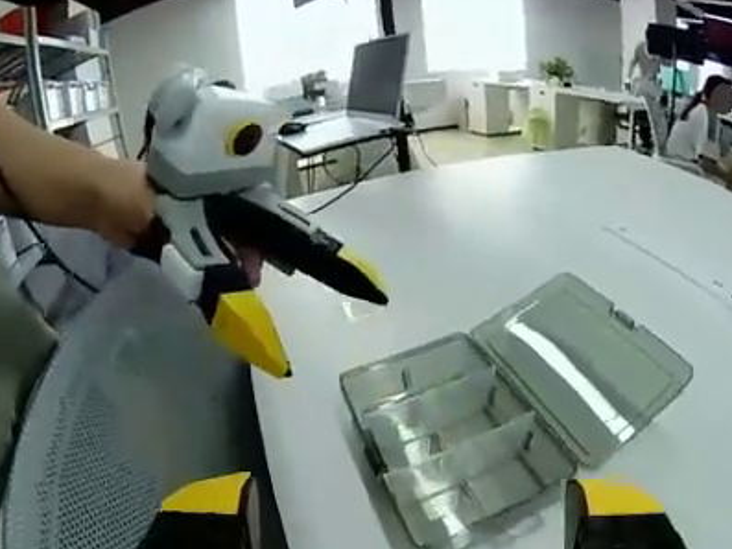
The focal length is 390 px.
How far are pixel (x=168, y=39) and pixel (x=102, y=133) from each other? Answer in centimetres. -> My estimate is 133.9 cm.
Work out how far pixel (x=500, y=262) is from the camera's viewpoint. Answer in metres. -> Approximately 0.510 m.
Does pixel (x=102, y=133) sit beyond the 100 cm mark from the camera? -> Yes.
